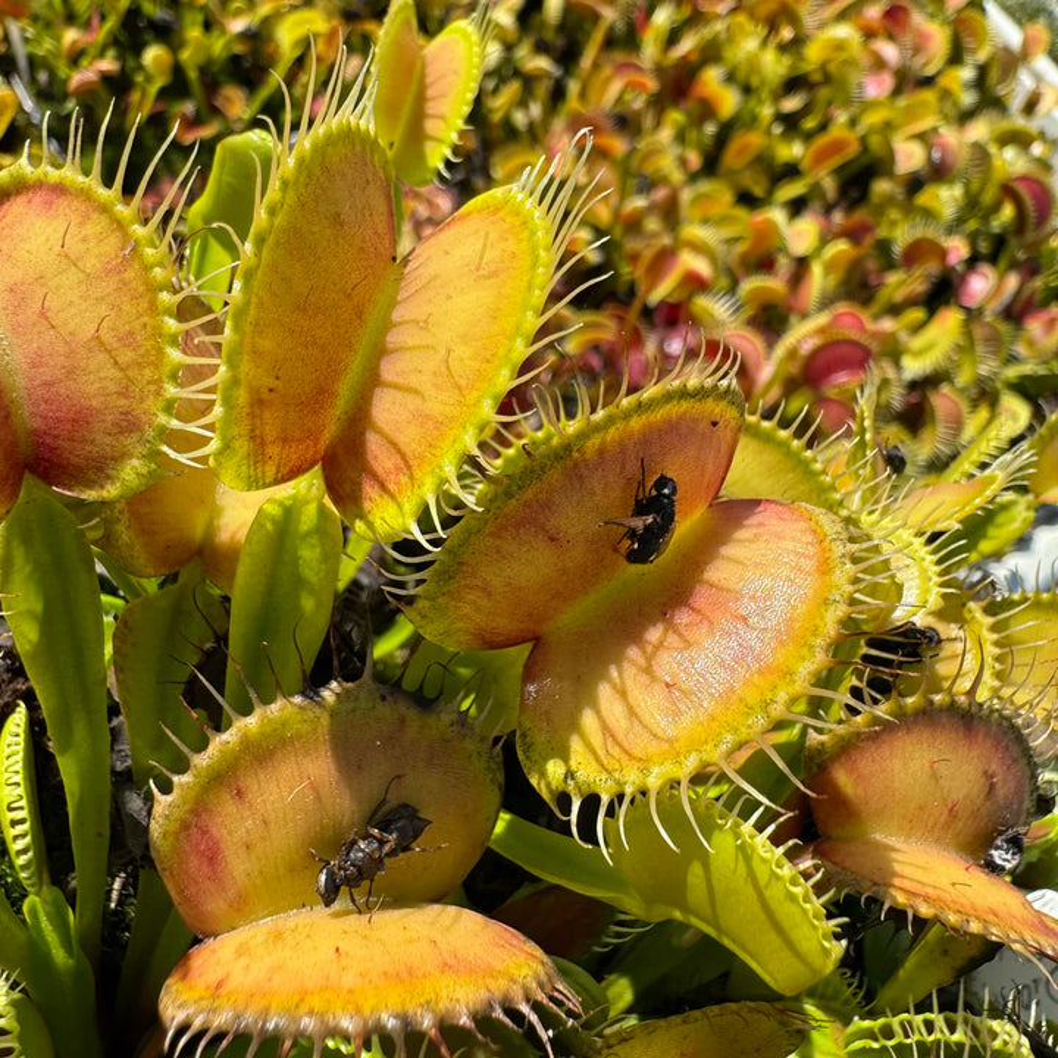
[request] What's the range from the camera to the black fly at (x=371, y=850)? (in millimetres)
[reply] The depth is 92 mm.
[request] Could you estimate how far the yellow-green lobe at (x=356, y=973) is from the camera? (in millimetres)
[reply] Estimated at 87 mm.
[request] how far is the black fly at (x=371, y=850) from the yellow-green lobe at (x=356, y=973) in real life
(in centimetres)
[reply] Around 0.8 cm, point to point.
